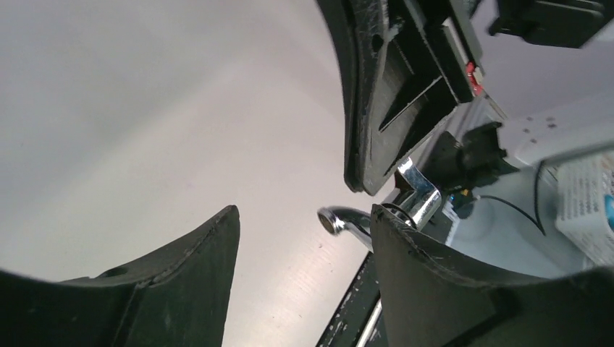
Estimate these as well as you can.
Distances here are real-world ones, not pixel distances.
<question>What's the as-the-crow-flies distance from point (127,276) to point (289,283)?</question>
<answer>Approximately 36.3 centimeters.</answer>
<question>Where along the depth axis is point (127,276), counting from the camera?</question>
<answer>Approximately 6.9 centimeters.</answer>
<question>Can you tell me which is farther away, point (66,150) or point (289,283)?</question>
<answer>Point (289,283).</answer>
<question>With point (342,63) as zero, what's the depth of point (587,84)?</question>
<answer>Approximately 44.4 centimeters.</answer>
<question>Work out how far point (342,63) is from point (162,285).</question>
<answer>Approximately 15.8 centimeters.</answer>
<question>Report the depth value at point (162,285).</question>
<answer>Approximately 6.8 centimeters.</answer>
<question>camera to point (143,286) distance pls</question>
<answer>Approximately 6.1 centimeters.</answer>
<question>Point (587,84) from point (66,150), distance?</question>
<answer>Approximately 90.1 centimeters.</answer>
